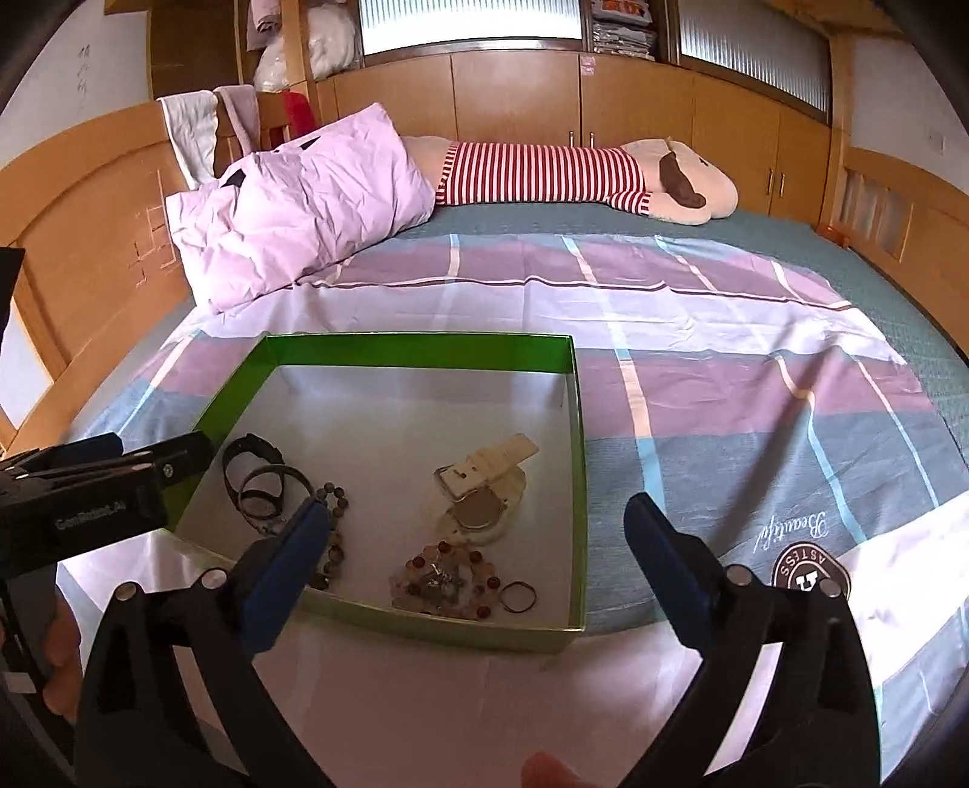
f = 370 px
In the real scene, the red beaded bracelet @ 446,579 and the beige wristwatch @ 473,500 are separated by 5.6 cm, point to point.
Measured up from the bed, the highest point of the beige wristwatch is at 5.8 cm.
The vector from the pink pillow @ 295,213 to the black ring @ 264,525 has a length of 53.6 cm.
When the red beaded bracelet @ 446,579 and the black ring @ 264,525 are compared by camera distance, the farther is the black ring.
